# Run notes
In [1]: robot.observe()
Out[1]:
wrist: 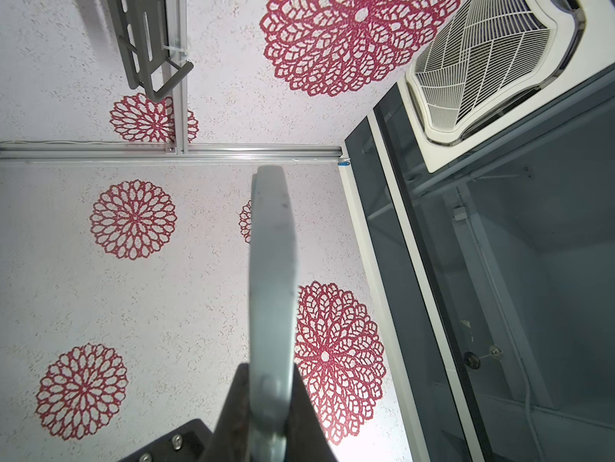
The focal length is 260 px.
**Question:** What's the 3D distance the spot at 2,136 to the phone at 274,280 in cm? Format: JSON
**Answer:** {"answer_cm": 86.0}

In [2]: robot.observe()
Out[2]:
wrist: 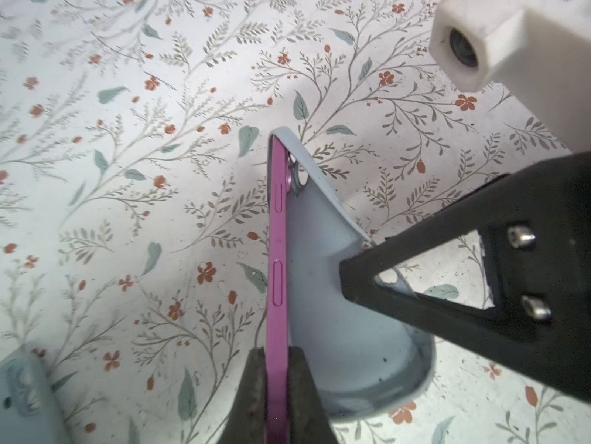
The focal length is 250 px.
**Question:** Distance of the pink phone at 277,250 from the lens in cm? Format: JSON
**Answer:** {"answer_cm": 10.4}

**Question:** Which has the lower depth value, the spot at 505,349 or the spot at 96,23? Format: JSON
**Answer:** {"answer": "spot at 505,349"}

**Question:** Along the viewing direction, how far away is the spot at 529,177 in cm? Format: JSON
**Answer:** {"answer_cm": 8.2}

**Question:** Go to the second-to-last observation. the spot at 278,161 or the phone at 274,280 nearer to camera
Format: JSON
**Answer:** {"answer": "phone at 274,280"}

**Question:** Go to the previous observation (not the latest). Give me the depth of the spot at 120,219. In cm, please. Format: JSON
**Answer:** {"answer_cm": 60.7}

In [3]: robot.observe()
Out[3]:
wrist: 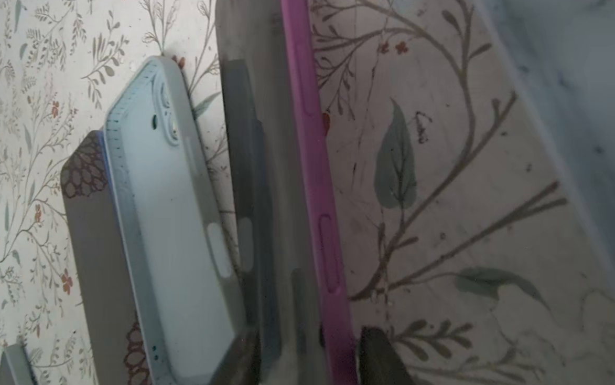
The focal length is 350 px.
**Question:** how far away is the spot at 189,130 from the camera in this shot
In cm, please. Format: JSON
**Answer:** {"answer_cm": 16.3}

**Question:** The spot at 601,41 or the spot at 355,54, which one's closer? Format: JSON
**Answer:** {"answer": "spot at 601,41"}

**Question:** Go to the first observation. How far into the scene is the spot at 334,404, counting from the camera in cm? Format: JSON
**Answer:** {"answer_cm": 71.1}

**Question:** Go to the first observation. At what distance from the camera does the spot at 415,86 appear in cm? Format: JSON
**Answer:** {"answer_cm": 204.1}

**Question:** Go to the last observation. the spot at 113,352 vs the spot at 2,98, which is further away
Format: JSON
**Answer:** {"answer": "spot at 2,98"}

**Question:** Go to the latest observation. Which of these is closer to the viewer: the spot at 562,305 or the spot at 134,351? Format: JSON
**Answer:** {"answer": "spot at 562,305"}

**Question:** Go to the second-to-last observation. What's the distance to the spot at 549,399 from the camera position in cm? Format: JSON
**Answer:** {"answer_cm": 18.3}

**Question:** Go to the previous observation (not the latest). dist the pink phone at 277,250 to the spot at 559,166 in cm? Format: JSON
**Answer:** {"answer_cm": 9.2}

